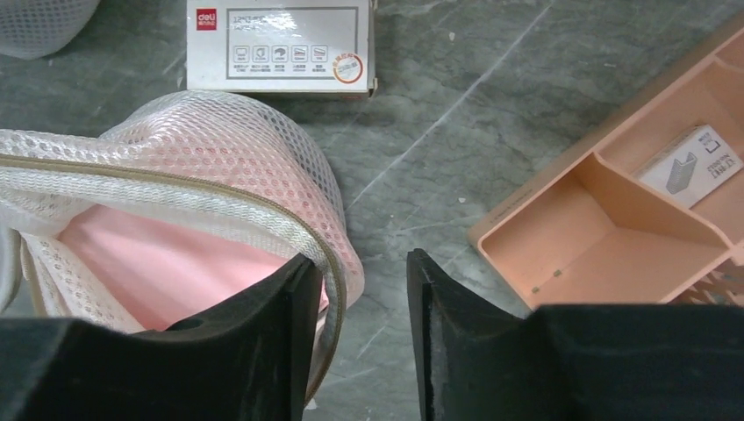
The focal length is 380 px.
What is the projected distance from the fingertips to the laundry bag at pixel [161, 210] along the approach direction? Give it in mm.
9 mm.
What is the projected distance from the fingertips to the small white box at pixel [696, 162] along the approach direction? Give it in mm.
70 mm.
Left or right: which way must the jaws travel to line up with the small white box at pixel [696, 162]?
Right.
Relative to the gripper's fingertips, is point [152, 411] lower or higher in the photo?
Lower.
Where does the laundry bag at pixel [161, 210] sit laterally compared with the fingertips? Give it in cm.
Left: 7.6 cm.
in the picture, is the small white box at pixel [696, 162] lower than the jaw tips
No.
